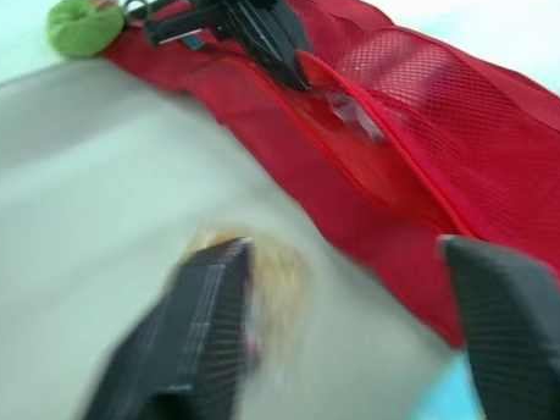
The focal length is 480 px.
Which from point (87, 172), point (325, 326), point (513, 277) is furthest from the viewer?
point (87, 172)

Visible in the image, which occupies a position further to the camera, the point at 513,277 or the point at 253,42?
the point at 253,42

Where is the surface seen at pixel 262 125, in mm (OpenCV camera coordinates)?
(-10, -51, 286)

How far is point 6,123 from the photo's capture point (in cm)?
31.3

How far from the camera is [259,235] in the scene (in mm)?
245

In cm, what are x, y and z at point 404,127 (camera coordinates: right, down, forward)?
(6.8, -4.5, 25.9)

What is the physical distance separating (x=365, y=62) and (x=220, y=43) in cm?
9.8

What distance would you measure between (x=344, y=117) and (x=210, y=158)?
82 mm

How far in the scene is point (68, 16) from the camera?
0.351 metres

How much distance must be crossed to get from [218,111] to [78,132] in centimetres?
9.0

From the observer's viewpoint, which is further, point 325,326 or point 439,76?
point 439,76

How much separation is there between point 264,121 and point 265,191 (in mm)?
48

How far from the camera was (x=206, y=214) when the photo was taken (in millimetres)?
256

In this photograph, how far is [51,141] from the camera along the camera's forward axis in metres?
0.300

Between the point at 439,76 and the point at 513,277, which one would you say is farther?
the point at 439,76

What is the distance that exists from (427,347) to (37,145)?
0.255m

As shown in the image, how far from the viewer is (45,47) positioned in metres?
0.370

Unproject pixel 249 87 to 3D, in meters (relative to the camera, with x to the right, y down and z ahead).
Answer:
(-0.019, -0.076, 0.298)

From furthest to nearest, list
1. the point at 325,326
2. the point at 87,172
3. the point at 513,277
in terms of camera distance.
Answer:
the point at 87,172, the point at 325,326, the point at 513,277

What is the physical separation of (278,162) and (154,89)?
0.389 feet

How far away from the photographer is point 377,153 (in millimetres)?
258

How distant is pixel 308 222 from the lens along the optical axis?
0.249m

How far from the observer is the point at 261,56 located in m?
0.283
